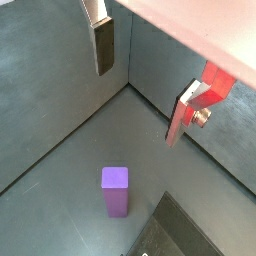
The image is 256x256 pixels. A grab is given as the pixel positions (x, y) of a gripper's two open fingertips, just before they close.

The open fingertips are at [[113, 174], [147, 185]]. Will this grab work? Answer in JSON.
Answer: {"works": false, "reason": "finger_hits_object"}

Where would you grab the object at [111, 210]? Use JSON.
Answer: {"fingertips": [[89, 210], [140, 171]]}

